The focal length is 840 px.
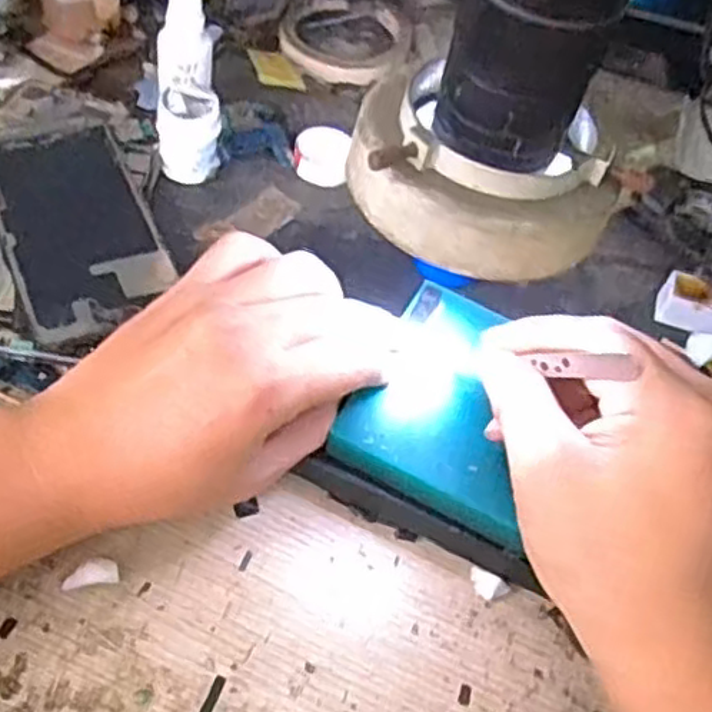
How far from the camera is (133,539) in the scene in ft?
1.176

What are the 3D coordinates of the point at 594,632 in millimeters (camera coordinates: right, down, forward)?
(82, 95, 286)

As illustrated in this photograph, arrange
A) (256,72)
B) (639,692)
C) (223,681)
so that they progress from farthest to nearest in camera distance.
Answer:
(256,72) > (223,681) > (639,692)

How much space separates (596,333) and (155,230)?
0.223 meters

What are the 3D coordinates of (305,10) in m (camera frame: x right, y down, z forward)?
(-0.037, -0.235, 0.610)

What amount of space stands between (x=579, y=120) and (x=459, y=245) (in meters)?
0.063

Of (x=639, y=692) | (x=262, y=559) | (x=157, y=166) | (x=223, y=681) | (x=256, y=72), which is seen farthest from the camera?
(x=256, y=72)

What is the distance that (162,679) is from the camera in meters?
0.322

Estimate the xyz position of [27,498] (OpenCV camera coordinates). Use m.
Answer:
(-0.123, 0.053, 0.301)

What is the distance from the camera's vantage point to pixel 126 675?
0.320 m

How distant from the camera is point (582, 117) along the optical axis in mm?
303

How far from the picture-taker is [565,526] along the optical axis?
289 mm

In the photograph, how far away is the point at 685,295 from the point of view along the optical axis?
0.464 m

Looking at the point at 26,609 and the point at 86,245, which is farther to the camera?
the point at 86,245

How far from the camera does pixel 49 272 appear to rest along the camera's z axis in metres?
0.393

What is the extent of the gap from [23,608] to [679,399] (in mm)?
264

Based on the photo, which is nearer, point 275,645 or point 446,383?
point 275,645

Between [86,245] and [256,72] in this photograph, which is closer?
[86,245]

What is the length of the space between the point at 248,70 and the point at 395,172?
0.278 meters

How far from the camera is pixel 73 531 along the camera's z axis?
31.4cm

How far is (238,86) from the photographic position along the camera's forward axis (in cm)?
51.4

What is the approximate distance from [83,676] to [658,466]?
22.9cm

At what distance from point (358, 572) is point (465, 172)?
17.9cm
